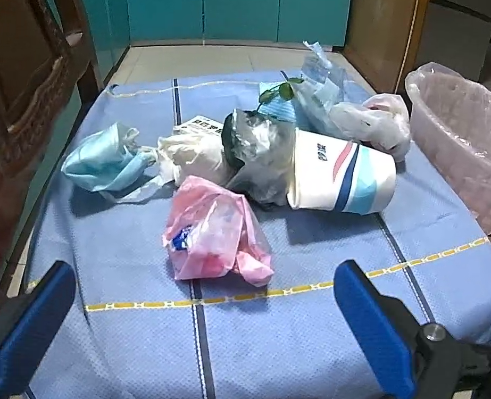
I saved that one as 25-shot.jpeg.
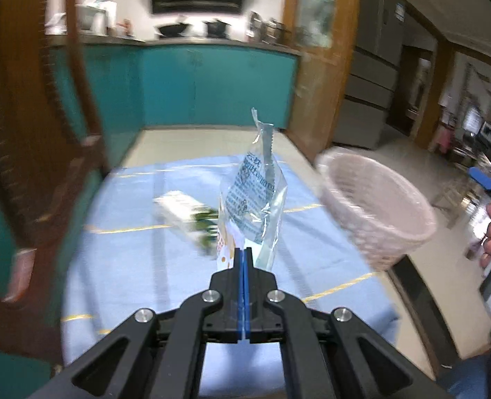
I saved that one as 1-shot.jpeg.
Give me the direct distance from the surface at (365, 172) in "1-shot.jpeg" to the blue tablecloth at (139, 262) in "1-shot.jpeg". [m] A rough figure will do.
0.53 meters.

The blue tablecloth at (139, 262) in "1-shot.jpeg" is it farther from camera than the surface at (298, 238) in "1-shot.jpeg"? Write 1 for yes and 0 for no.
0

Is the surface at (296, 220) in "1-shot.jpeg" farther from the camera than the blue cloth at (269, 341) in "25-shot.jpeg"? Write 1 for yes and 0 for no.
1

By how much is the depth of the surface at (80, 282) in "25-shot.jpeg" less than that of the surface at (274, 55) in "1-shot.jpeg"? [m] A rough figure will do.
1.25 meters.

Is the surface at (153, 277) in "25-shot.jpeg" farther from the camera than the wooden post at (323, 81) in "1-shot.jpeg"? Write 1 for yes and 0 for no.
0

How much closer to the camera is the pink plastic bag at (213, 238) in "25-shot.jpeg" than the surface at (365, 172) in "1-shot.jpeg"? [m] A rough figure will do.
0.29 meters.

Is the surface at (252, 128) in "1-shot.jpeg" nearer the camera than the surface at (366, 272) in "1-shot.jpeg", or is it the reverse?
The surface at (366, 272) in "1-shot.jpeg".

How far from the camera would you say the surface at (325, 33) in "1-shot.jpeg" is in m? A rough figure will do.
1.13 meters.

